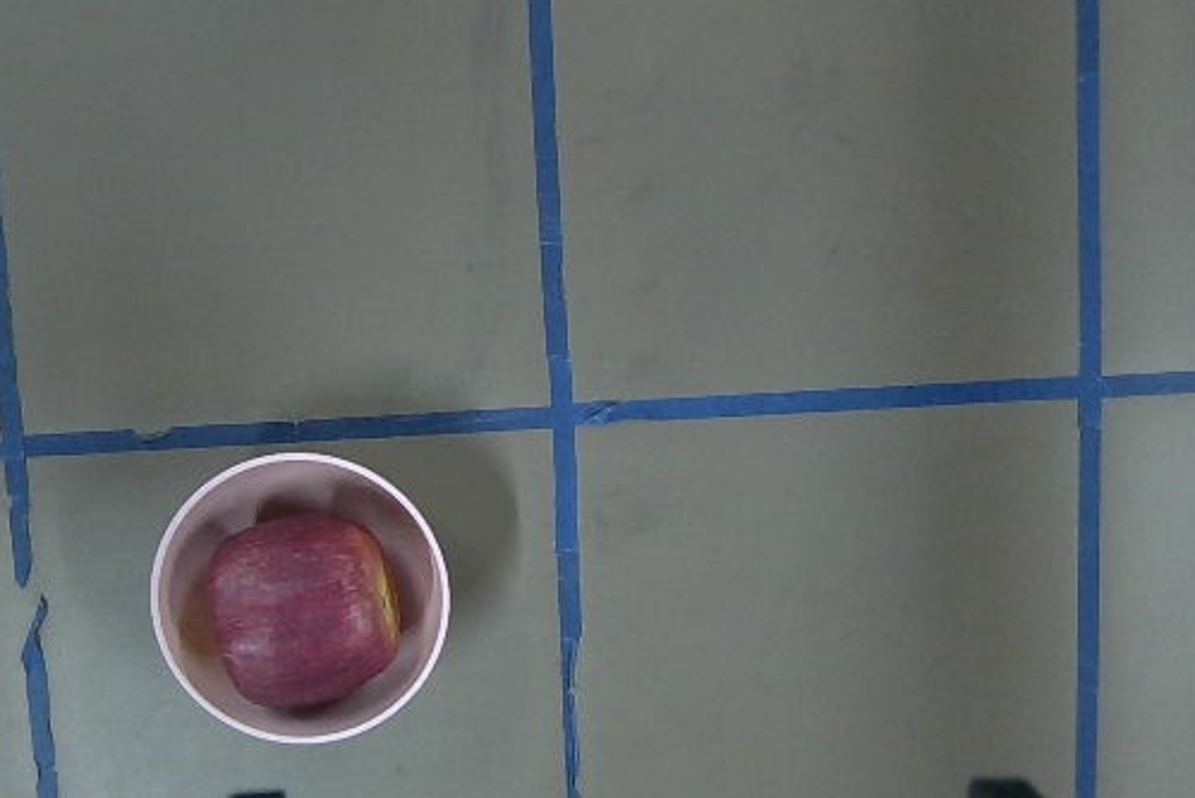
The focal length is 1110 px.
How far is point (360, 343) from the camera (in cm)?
49.2
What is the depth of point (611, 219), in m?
0.487
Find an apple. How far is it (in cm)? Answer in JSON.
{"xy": [302, 597], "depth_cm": 44.1}
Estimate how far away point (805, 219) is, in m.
0.488
